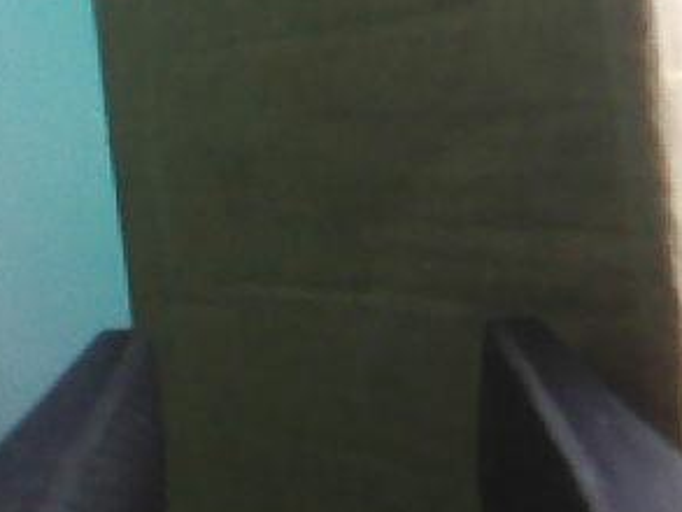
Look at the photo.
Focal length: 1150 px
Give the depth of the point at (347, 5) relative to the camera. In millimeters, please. ~134 mm.
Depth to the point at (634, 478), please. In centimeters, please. ~8.8 cm.
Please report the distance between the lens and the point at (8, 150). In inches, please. ~19.3 in.
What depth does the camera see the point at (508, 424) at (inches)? ~4.2 in.
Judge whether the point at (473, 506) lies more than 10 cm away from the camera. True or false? True.
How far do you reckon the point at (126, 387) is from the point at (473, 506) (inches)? ~1.9 in.
